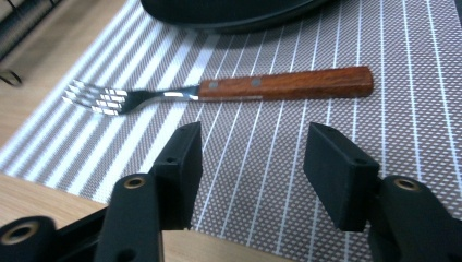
the brown wooden handle width, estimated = 1.4 cm
the brown wooden handle length estimate = 9.8 cm
the brown wooden handle camera depth = 12.4 cm
